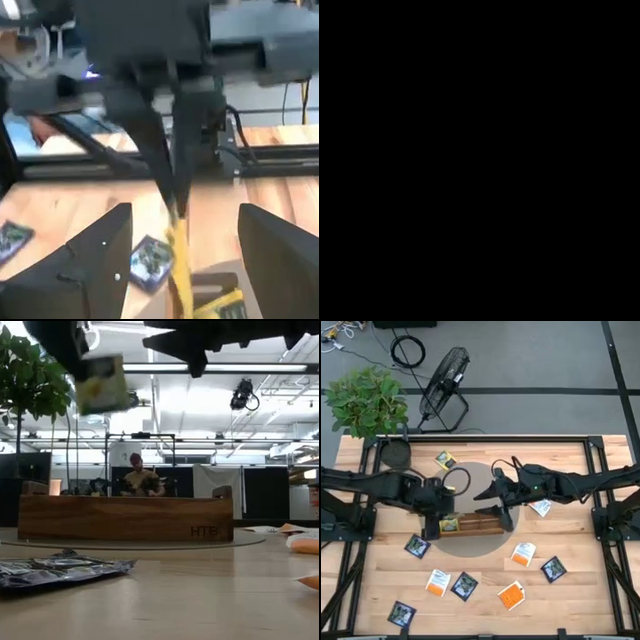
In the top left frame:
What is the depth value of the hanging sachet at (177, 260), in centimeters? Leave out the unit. 17.8
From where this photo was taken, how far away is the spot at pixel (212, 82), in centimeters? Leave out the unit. 17.9
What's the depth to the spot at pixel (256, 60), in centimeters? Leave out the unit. 18.0
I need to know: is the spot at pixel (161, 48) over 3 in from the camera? Yes
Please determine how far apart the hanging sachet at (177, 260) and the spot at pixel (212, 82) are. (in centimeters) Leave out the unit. 9.9
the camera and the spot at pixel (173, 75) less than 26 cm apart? Yes
